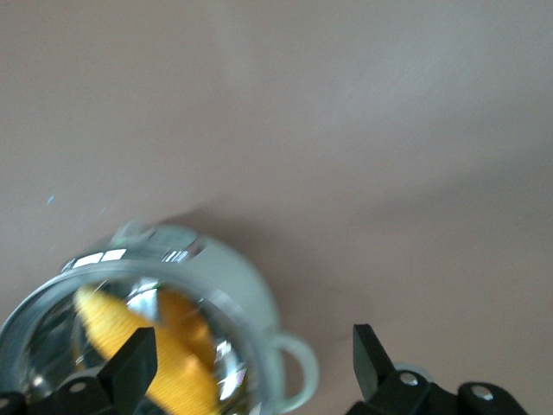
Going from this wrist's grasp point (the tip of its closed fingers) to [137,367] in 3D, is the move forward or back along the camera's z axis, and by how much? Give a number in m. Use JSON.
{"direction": "back", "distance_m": 0.035}

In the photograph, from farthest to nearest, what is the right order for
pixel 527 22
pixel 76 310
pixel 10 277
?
pixel 10 277 > pixel 527 22 > pixel 76 310

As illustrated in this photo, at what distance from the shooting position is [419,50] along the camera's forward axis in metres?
0.357

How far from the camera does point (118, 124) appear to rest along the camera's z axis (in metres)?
0.369

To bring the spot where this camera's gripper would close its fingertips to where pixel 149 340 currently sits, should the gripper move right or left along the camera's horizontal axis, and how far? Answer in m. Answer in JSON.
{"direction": "left", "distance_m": 0.044}

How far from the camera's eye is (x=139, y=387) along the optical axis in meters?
0.130

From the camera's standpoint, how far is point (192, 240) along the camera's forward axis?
33.0 centimetres

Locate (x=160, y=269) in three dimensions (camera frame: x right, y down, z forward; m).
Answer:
(-0.092, 0.047, 0.260)

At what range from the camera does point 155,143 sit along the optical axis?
0.372m

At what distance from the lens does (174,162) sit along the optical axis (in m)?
0.375

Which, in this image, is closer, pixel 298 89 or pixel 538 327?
pixel 298 89

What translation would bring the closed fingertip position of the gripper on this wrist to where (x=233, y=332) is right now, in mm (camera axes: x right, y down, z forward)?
(-25, 39, 103)

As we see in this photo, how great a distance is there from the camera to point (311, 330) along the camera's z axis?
0.400 meters

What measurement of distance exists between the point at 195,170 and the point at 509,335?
0.419 meters

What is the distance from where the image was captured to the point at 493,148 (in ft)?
1.212

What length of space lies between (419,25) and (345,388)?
1.399 feet

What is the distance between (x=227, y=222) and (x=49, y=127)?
22.5 centimetres

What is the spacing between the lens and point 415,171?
37.4cm

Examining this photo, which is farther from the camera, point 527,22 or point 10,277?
point 10,277

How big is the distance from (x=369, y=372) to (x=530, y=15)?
420mm

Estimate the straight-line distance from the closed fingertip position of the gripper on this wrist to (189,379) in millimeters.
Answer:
174

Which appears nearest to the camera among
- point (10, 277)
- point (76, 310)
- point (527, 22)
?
point (76, 310)

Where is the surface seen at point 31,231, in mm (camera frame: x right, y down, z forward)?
(-288, 26, 386)

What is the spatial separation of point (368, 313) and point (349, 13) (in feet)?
1.103

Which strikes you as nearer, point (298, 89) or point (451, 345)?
point (298, 89)

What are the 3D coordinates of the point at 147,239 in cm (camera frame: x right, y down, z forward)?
(-11.8, 2.7, 30.0)

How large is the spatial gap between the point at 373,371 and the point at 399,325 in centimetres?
31.4
